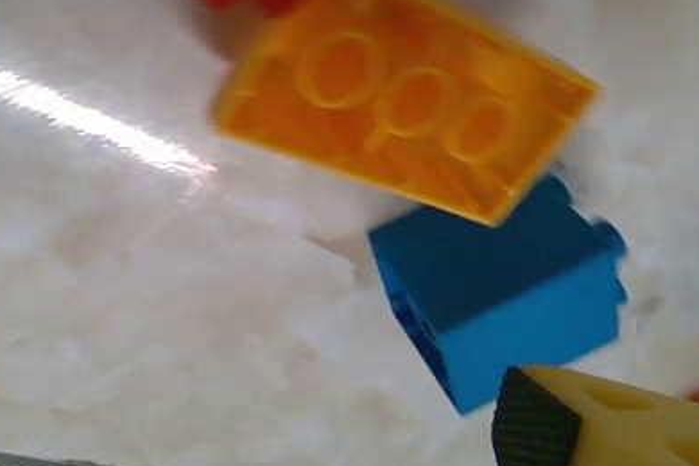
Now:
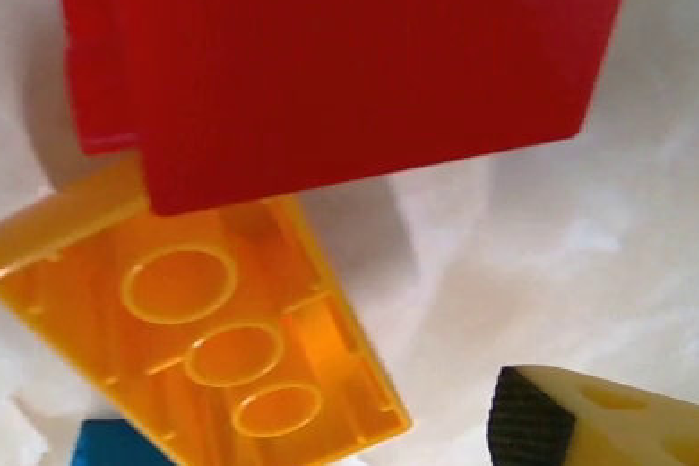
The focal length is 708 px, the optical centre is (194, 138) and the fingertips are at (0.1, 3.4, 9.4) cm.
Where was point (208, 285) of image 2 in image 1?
[364, 61]
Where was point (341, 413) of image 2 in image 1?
[541, 110]
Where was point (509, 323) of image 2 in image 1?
out of view
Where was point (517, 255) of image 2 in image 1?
out of view
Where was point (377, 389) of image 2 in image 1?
[551, 75]
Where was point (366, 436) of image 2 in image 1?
[568, 115]
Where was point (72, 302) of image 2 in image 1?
[282, 119]
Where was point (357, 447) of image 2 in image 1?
[565, 127]
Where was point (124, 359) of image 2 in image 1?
[342, 145]
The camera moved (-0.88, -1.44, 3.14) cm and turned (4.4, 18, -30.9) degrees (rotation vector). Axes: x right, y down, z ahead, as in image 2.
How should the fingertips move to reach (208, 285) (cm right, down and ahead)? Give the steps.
In image 1: (364, 61)
Lens distortion: small
Without the rotation = (364, 61) rotated by (-4.4, -18, 30.9) degrees = (149, 152)
Parallax in y = 152 - 285 = -133 px
Pixels from centre = 152 - 138 = 14 px
Depth = (focal length · move down - pixels from centre · move ahead) / parallax = (708 · (-1.44) - 14 · 3.14) / (-133) = (-1019.52 - 43.96) / (-133) = -1063.48 / (-133) = 8.0 cm
Right of the camera = (x - centre x) · depth / focal length = (208 - 194) · 8.0 / 708 = 0.2 cm
Down from the camera = (y - centre y) · depth / focal length = (285 - 138) · 8.0 / 708 = 1.7 cm
Offset = (right, down, depth) - fingertips = (0.2, 1.7, 8.0) - (0.1, 3.4, 9.4) = (0.1, -1.7, -1.4) cm
If I closed now, would that point be between the fingertips? no
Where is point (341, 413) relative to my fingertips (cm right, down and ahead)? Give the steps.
In image 1: (541, 110)
Lens distortion: small
Without the rotation = (541, 110) rotated by (-4.4, -18, 30.9) degrees = (261, 274)
Parallax in y = 274 - 413 = -139 px
Pixels from centre = 274 - 138 = 136 px
Depth = (focal length · move down - pixels from centre · move ahead) / parallax = (708 · (-1.44) - 136 · 3.14) / (-139) = (-1019.52 - 427.04) / (-139) = -1446.56 / (-139) = 10.4 cm
Right of the camera = (x - centre x) · depth / focal length = (341 - 194) · 10.4 / 708 = 2.2 cm
Down from the camera = (y - centre y) · depth / focal length = (413 - 138) · 10.4 / 708 = 4.0 cm
Offset = (right, down, depth) - fingertips = (2.2, 4.0, 10.4) - (0.1, 3.4, 9.4) = (2.1, 0.6, 1.0) cm
If I closed now, would that point be between the fingertips? maybe
